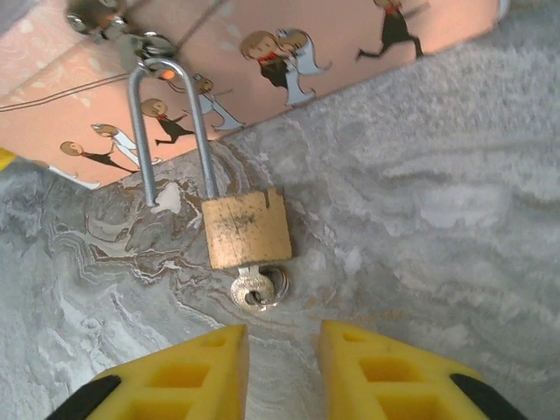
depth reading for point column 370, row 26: 12 cm
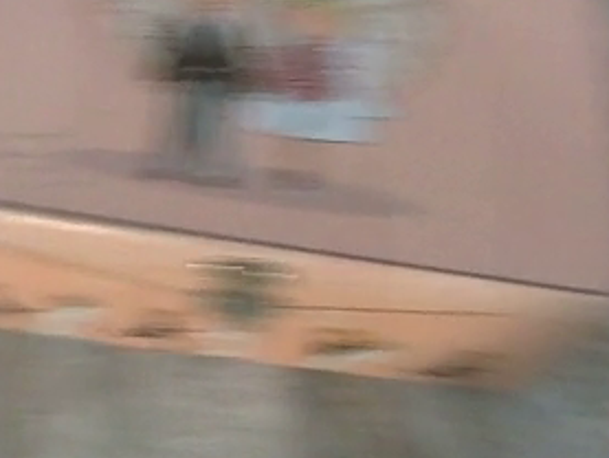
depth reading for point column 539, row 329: 28 cm
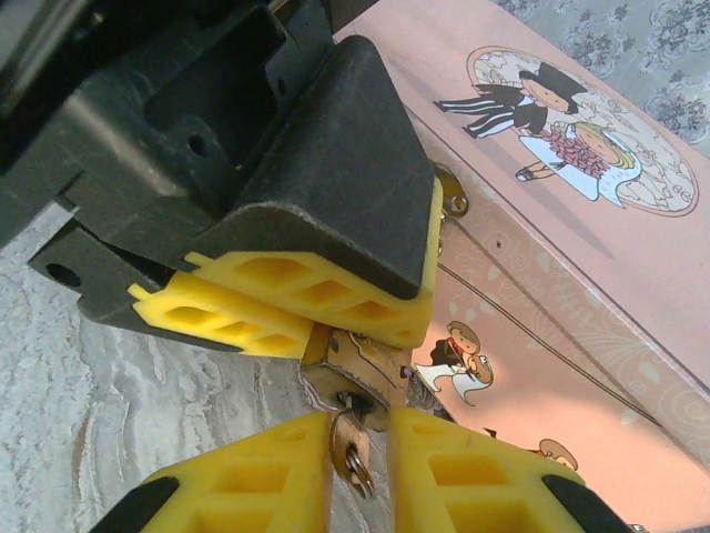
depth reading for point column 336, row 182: 6 cm
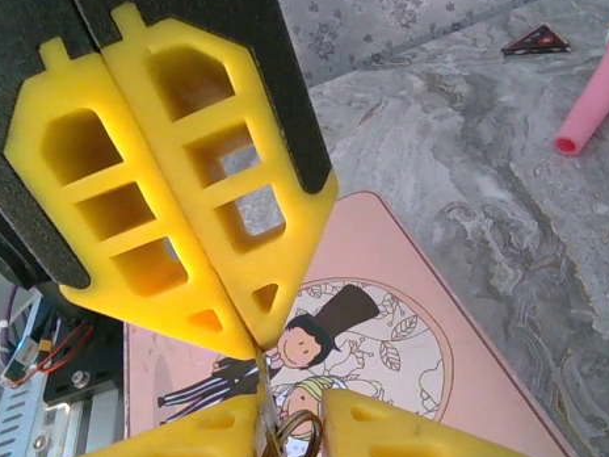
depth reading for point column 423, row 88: 57 cm
